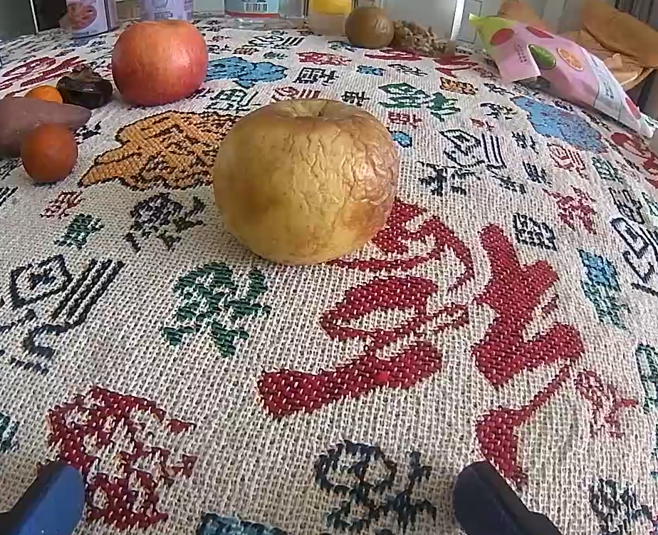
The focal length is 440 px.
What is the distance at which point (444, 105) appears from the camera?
1.011ft

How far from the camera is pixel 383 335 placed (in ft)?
0.471

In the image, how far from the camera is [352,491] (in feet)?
0.344

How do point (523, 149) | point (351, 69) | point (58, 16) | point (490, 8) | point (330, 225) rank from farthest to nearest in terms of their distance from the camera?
point (58, 16)
point (490, 8)
point (351, 69)
point (523, 149)
point (330, 225)

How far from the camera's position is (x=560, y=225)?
20.7 centimetres

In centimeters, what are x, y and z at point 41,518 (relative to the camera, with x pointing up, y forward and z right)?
(-5.1, 6.5, -5.9)

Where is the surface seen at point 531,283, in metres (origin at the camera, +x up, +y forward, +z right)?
(-0.004, 0.173, 0.086)

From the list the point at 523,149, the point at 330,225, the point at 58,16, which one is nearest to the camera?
the point at 330,225

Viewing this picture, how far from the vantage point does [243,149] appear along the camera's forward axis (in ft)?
0.450

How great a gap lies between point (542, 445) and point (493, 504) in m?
0.049

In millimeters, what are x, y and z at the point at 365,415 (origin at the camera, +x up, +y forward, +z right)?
(-42, 121, 11)

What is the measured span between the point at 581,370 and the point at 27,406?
0.633 ft

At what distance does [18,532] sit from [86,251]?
0.125 m

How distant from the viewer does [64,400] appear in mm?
111

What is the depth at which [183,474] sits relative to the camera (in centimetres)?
10.2

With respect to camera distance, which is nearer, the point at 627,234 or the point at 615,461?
the point at 615,461

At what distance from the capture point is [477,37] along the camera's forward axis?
46.4cm

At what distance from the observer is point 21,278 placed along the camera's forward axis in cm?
14.6

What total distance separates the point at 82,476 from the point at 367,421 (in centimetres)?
8.1

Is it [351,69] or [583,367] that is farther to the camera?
[351,69]

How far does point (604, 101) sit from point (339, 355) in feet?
1.395

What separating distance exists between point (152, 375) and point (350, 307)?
7.0cm

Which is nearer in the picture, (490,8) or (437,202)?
(437,202)
